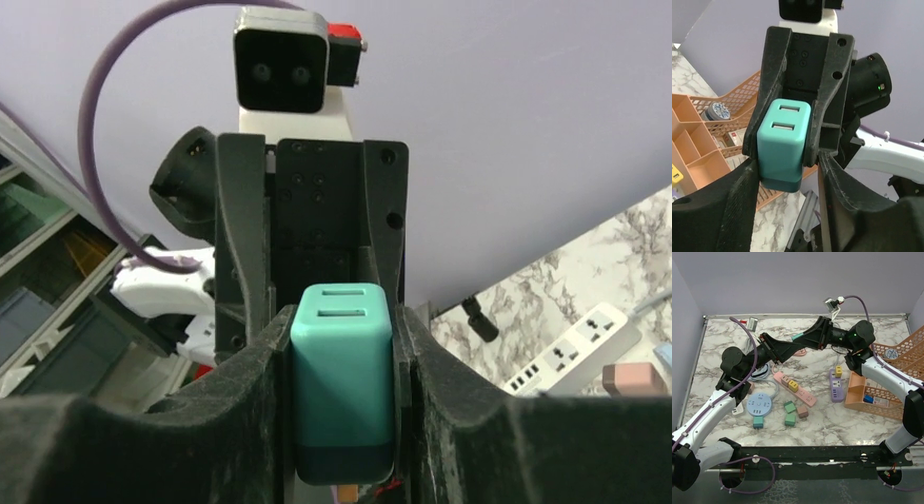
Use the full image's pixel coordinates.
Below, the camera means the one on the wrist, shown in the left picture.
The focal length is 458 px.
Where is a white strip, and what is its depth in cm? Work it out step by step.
Location: (574, 343)
Opposite edges: (556, 340), (590, 381)
Span in the image = sqrt((590 - 556)^2 + (381 - 340)^2) = 53 px
True span ≈ 5.6 cm
Distance from the camera = focal length * true span / span in the image = 458 * 5.6 / 53 = 48.4 cm
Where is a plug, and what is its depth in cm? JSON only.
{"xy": [342, 385], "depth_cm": 10.8}
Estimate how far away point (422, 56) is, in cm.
59.4
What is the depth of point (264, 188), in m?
0.192
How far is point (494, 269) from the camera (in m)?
0.774
